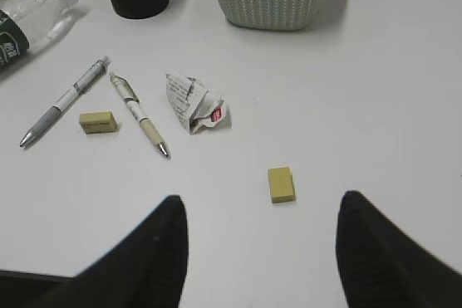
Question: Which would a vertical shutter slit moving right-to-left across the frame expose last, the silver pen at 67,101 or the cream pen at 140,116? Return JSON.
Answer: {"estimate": "the silver pen"}

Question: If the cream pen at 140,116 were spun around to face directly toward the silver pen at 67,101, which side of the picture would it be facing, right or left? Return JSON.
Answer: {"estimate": "left"}

